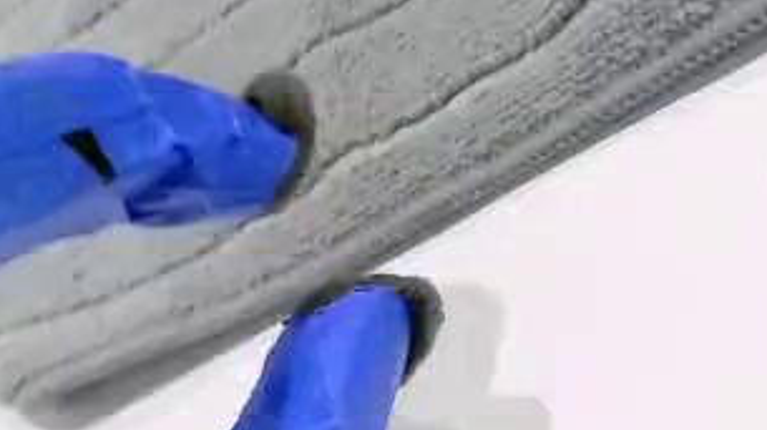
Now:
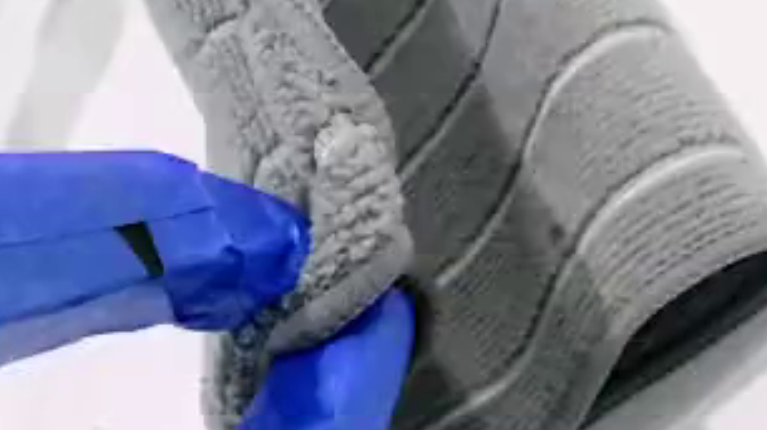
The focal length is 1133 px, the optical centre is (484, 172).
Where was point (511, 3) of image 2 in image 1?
moved
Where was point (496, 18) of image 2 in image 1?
moved
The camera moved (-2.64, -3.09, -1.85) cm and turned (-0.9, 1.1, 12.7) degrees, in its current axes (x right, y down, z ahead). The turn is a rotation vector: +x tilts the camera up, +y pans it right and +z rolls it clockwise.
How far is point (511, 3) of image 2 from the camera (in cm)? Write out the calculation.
In image 1: it moved, so can't triangulate
Depth by eye ≈ 15.8 cm
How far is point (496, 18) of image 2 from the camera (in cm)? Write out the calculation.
In image 1: it moved, so can't triangulate
Depth by eye ≈ 15.9 cm
